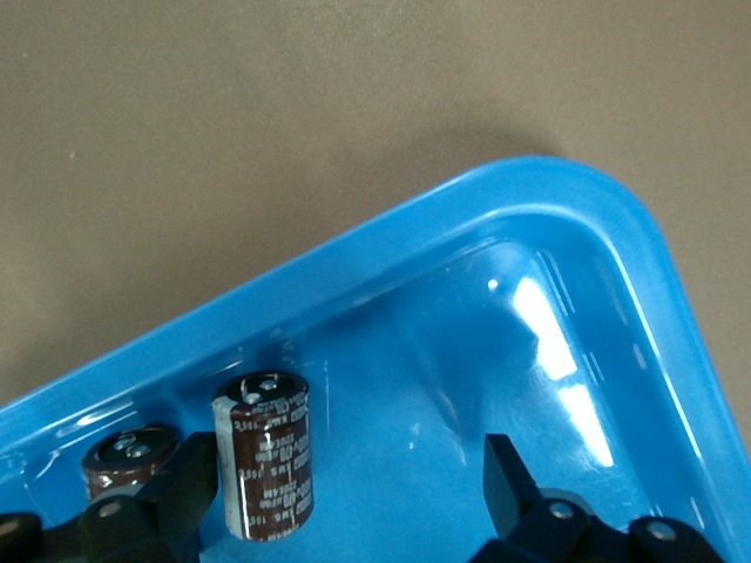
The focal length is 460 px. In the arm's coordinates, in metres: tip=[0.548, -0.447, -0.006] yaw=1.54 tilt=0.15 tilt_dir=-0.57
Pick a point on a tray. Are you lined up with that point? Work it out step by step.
Tray: at (471, 198)
Where the gripper would land: (350, 458)
Gap right in the picture ≈ 0.036 m
Gap up in the picture ≈ 0.092 m
Picture right, in the arm's axes = (cos(yaw), sin(yaw)) = (cos(1.54), sin(1.54)) = (0.031, 1.000)
Picture up, in the arm's axes = (-sin(yaw), cos(yaw)) = (-1.000, 0.031)
Move = gap right · picture right + gap up · picture up = 0.036 · (0.031, 1.000) + 0.092 · (-1.000, 0.031) = (-0.091, 0.039) m
Goal = tip + move = (0.548, -0.447) + (-0.091, 0.039) = (0.457, -0.408) m
Distance to move = √((-0.091)² + 0.039²) = 0.099 m
Lined up (within 0.02 m)? 0.099 ≥ 0.02, so no
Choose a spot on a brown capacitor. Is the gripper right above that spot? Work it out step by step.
Brown capacitor: at (268, 455)
Where the gripper would land: (350, 458)
Gap right in the picture ≈ -0.021 m
Gap up in the picture ≈ 0.017 m
Picture right, in the arm's axes = (cos(yaw), sin(yaw)) = (cos(1.54), sin(1.54)) = (0.031, 1.000)
Picture up, in the arm's axes = (-sin(yaw), cos(yaw)) = (-1.000, 0.031)
Move = gap right · picture right + gap up · picture up = -0.021 · (0.031, 1.000) + 0.017 · (-1.000, 0.031) = (-0.018, -0.020) m
Goal = tip + move = (0.548, -0.447) + (-0.018, -0.020) = (0.530, -0.467) m
Distance to move = √((-0.018)² + (-0.020)²) = 0.027 m
Lined up (within 0.02 m)? 0.027 ≥ 0.02, so no
